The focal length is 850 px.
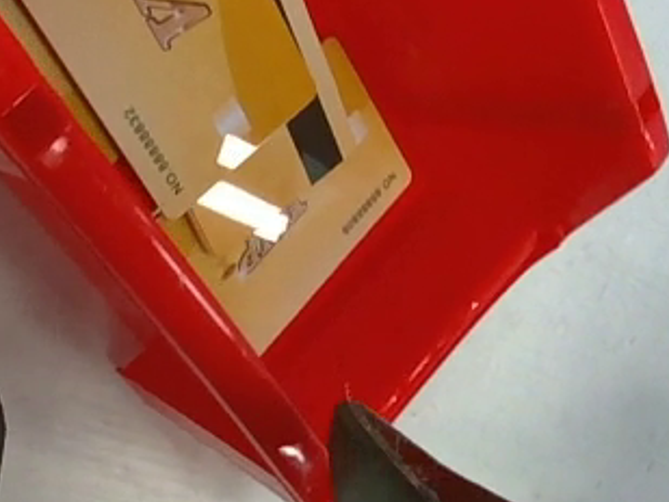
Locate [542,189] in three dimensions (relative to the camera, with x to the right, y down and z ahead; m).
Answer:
(0.054, -0.016, 0.239)

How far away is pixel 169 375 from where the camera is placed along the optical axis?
20.4 cm

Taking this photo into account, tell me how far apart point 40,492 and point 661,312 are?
279 millimetres

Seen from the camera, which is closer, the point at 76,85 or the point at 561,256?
the point at 76,85

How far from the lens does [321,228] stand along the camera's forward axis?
0.809ft

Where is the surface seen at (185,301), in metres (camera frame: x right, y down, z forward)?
(-0.023, 0.008, 0.131)

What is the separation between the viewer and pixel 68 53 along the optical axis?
7.19 inches

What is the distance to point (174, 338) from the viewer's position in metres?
0.13

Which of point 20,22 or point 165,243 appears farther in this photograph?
point 20,22

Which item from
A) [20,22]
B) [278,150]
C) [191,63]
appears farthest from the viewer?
[278,150]

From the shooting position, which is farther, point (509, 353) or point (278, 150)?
point (509, 353)

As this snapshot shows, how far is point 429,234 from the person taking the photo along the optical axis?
0.26 m

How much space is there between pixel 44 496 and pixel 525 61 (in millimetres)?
158

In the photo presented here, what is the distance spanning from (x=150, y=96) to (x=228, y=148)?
26 mm

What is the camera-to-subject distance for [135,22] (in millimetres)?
191

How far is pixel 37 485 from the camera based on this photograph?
205mm

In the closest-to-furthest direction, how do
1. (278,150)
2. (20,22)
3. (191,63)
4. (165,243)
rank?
(165,243) → (20,22) → (191,63) → (278,150)

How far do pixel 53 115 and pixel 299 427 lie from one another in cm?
7.1

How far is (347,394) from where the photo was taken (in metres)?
0.23

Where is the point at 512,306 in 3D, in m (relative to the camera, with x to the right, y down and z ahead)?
(0.062, 0.020, 0.317)

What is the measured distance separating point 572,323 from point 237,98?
0.19m

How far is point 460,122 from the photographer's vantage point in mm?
242

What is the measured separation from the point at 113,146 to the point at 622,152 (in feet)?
0.39
